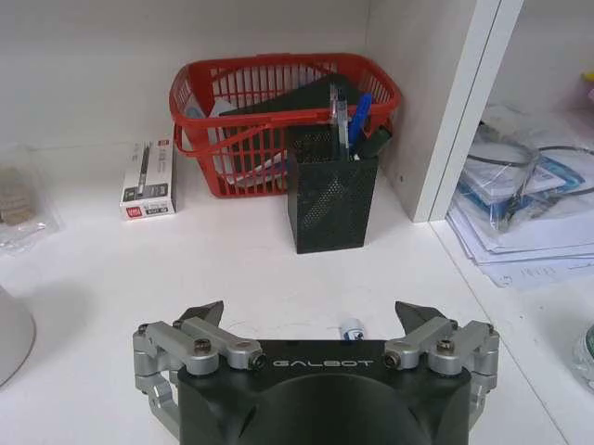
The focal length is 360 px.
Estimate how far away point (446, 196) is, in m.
0.39
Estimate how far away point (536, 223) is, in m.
0.39
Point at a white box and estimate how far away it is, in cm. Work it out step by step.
Location: (149, 181)
Edge pixels: (124, 179), (174, 179)
Apparent size = 174 − 124 = 50 px
Actual size ≈ 6.2 cm
Depth = focal length × actual size ÷ apparent size = 360 × 6.2 ÷ 50 = 44.6 cm
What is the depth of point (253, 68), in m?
0.49
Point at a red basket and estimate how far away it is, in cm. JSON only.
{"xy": [248, 81], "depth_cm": 50.0}
